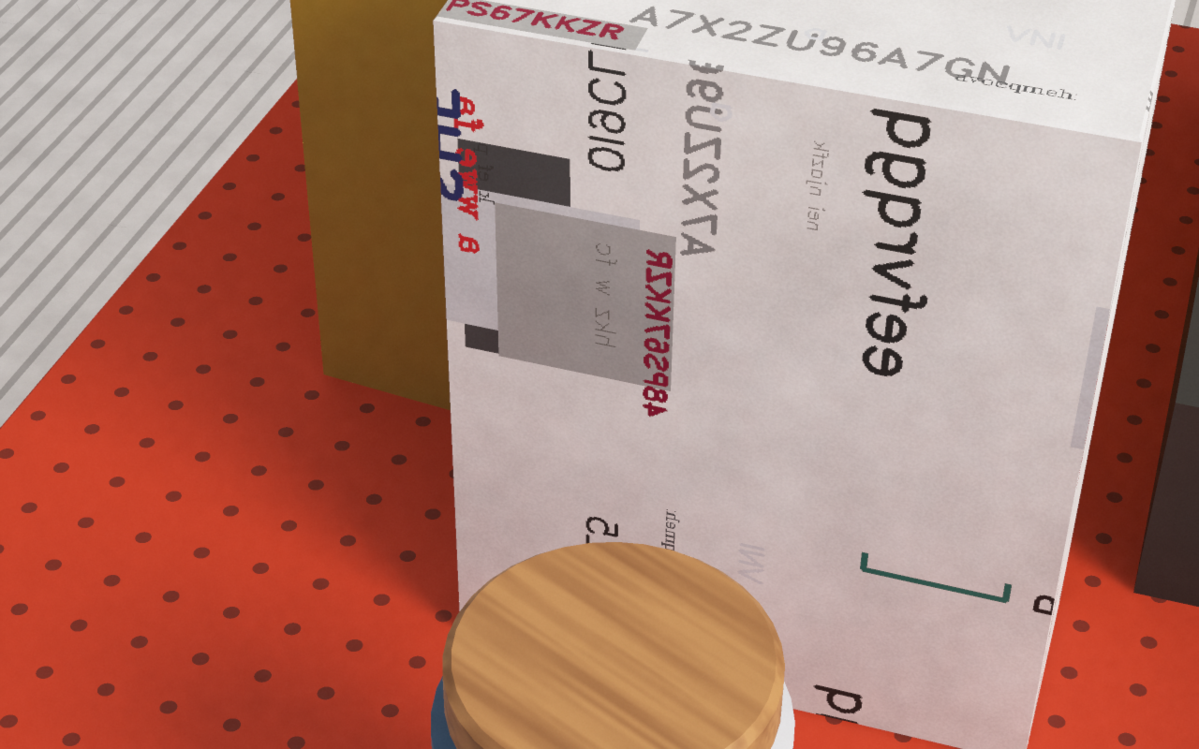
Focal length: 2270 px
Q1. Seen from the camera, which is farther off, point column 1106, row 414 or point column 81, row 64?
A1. Point column 81, row 64

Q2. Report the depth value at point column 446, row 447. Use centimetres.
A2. 73.4 centimeters

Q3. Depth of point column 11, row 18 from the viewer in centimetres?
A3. 267.4 centimeters

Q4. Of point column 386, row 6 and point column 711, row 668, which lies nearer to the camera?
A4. Point column 711, row 668

